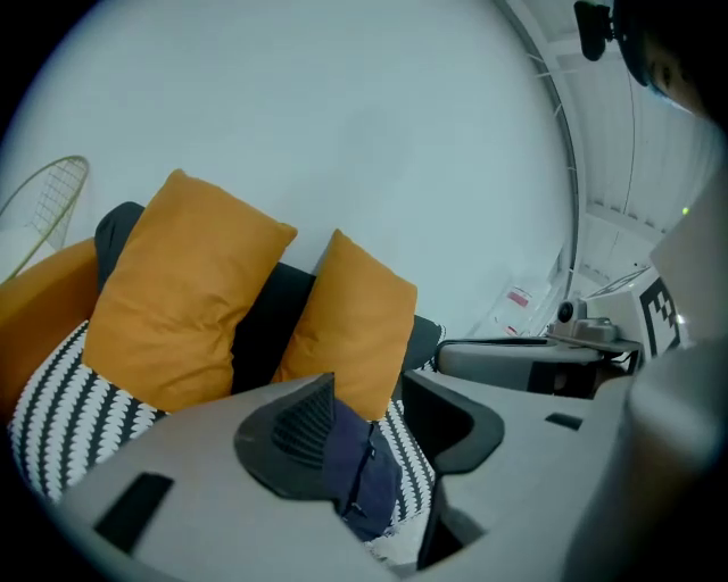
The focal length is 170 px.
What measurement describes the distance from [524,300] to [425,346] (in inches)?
32.35

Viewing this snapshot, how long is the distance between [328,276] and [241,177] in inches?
15.01

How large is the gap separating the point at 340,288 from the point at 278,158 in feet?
1.359

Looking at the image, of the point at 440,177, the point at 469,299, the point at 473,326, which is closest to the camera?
the point at 440,177

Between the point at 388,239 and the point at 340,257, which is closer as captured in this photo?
the point at 340,257

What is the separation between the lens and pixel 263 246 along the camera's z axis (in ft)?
1.176

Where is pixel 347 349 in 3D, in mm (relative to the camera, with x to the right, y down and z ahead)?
(-45, 159, 442)

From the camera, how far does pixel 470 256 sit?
0.816 metres

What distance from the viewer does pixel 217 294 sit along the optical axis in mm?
270

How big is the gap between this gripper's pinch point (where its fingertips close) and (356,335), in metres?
0.361

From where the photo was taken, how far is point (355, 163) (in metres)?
0.461

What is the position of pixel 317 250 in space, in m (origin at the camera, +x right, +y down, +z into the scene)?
(-0.155, -0.131, 0.552)

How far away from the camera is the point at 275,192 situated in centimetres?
42.5

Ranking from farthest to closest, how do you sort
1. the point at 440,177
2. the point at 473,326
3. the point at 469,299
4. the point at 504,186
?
the point at 473,326 > the point at 469,299 > the point at 504,186 > the point at 440,177

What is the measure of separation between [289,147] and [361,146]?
21.4 centimetres

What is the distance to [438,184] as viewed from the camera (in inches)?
22.90

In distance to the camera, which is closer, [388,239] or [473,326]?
[388,239]

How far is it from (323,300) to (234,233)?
10.41 inches

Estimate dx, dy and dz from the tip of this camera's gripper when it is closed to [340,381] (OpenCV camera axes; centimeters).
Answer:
(-7.1, 18.8, 31.0)

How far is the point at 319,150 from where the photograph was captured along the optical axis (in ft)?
1.344

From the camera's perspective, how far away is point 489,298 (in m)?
1.091

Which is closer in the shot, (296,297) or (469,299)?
(296,297)

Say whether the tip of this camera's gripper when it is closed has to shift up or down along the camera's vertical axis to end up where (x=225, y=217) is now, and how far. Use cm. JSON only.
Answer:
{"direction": "up", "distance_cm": 20.8}

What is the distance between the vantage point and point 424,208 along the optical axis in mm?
611

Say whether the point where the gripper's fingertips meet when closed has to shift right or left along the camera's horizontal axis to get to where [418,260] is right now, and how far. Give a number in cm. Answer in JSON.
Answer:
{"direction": "right", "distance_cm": 22.1}

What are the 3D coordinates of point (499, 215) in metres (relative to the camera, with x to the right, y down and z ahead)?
(0.750, -0.415, 0.763)

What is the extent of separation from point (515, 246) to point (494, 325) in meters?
0.605
